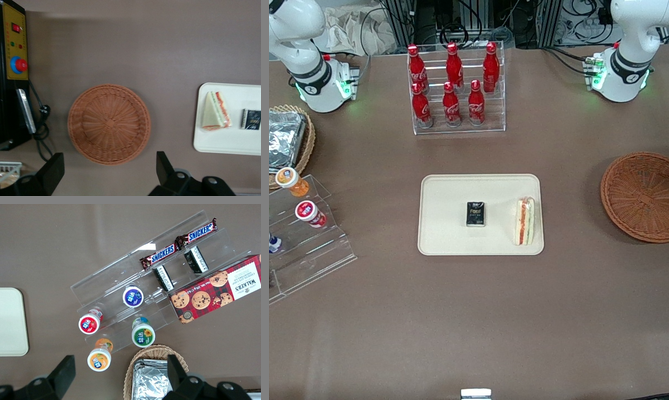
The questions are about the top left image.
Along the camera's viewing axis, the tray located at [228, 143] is 610 millimetres out.
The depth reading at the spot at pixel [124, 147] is 604 millimetres.
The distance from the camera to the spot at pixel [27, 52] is 577 millimetres.
